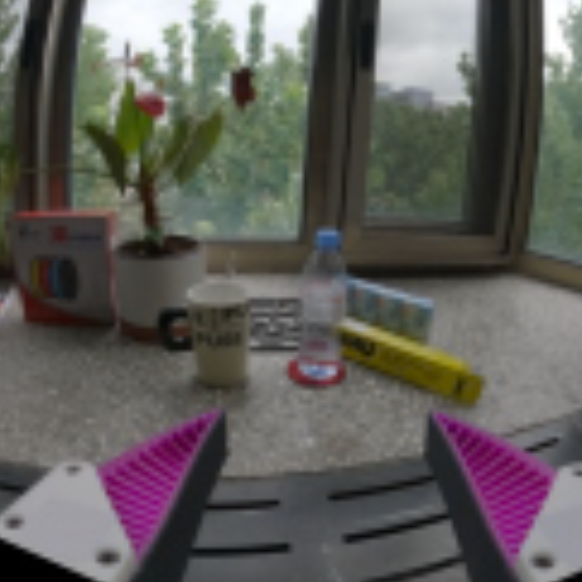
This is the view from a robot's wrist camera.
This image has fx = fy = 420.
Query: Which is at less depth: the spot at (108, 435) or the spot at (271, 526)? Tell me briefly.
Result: It's the spot at (271, 526).
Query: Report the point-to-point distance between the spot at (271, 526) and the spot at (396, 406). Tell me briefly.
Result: I get 0.265m.
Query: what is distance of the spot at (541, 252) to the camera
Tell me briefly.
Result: Roughly 1.157m.
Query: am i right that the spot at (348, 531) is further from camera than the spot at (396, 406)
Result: No.
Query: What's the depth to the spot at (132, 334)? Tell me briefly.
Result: I'd say 0.705m.
